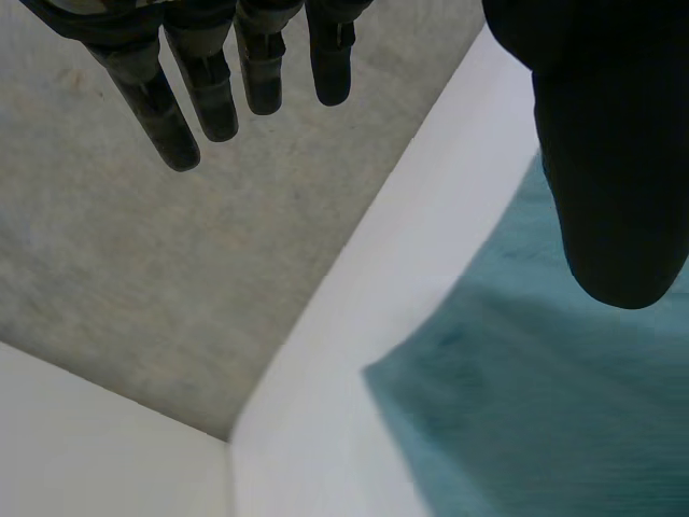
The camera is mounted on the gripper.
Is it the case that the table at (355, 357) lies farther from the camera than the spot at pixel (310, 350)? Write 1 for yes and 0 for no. 0
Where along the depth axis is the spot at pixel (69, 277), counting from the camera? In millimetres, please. roughly 531 millimetres
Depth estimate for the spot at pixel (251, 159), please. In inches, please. roughly 22.9 inches
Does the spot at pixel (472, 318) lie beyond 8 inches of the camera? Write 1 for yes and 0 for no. 1
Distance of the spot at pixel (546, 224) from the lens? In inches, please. roughly 11.8 inches
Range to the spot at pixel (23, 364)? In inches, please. roughly 19.3 inches
